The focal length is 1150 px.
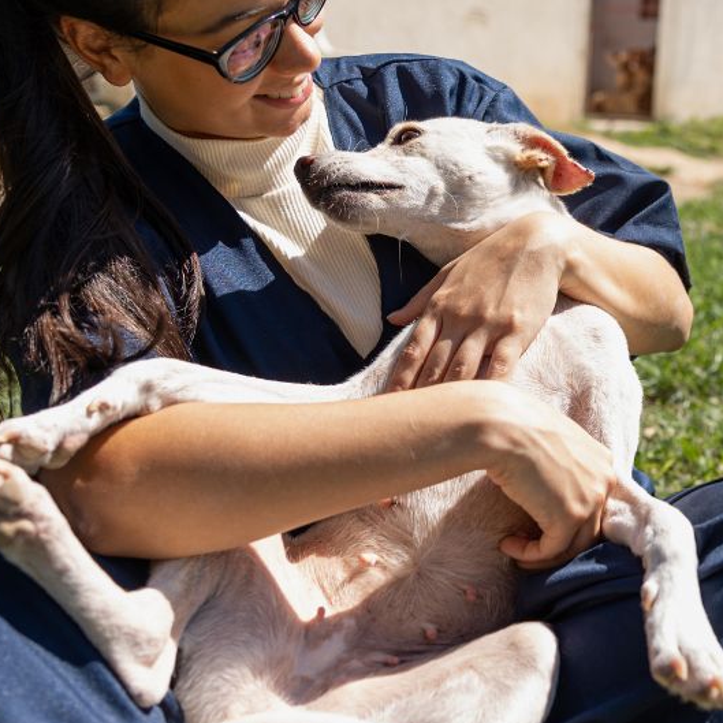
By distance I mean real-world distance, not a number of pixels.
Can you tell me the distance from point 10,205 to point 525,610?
3.43 feet

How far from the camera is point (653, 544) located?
1.72 metres

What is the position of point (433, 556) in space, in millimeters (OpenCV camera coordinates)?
(124, 334, 1956)

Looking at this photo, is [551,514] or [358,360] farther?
[358,360]

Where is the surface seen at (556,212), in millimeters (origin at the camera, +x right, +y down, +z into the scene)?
(402, -306, 2338)

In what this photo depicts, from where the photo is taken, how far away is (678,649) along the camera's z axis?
1558mm

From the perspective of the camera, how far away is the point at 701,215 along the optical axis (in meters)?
7.97

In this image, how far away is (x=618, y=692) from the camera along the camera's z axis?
5.39 ft

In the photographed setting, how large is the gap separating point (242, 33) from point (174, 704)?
1.06 m

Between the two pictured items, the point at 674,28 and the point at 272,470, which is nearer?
the point at 272,470

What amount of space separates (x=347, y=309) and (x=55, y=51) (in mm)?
670

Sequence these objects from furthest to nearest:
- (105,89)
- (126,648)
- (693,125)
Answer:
(693,125), (105,89), (126,648)

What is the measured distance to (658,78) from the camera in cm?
1463

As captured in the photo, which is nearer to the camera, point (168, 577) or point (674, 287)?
point (168, 577)

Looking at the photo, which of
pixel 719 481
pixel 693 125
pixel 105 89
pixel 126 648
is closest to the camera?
pixel 126 648

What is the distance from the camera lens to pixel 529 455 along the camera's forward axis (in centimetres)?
169

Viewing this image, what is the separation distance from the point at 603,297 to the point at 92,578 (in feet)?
3.51

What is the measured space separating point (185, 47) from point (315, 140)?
402 millimetres

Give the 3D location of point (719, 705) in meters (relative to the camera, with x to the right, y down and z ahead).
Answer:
(0.49, 0.47, 1.53)

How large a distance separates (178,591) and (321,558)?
11.4 inches

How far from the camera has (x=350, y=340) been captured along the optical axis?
2148 millimetres

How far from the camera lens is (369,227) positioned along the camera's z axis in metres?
2.19

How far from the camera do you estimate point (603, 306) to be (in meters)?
2.16
